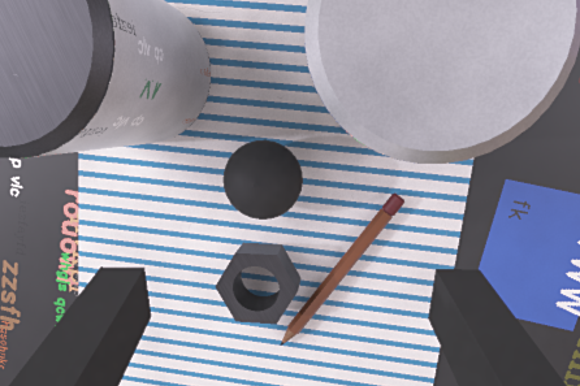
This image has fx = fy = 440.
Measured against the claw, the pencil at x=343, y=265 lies right.
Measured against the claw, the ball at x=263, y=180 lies left.
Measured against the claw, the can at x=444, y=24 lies right.
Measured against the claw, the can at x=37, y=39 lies left.
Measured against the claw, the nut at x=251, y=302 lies left.
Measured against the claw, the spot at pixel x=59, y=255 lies left.
